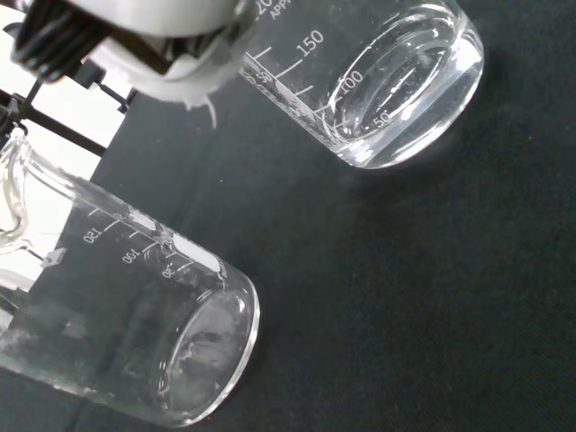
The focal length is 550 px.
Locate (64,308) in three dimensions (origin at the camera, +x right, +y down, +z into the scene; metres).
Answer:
(-0.065, 0.026, 0.160)

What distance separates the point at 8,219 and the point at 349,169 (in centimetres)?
11.8

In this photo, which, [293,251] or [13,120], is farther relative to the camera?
[13,120]

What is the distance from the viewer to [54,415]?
28.9cm

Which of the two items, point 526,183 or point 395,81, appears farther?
point 395,81

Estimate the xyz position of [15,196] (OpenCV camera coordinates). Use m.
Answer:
(-0.074, -0.005, 0.150)

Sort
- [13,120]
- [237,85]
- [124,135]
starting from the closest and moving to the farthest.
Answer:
[237,85] < [124,135] < [13,120]

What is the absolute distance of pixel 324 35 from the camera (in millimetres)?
158

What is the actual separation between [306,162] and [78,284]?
111mm

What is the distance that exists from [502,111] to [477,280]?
57mm

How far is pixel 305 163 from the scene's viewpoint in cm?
23.8

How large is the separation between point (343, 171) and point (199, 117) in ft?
0.629

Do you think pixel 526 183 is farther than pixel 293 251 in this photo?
No

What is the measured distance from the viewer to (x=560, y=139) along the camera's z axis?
146 millimetres

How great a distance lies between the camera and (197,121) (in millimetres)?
376

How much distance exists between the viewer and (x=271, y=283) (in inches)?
8.21

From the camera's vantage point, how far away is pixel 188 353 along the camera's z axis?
183 millimetres

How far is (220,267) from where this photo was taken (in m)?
0.202

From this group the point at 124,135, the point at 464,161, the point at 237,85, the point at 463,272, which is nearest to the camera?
the point at 463,272

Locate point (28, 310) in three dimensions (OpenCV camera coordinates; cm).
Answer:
(-7.3, 2.6, 15.4)

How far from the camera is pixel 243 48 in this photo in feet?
0.513

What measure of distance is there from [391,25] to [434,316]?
3.32 inches

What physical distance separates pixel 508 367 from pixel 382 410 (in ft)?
0.114
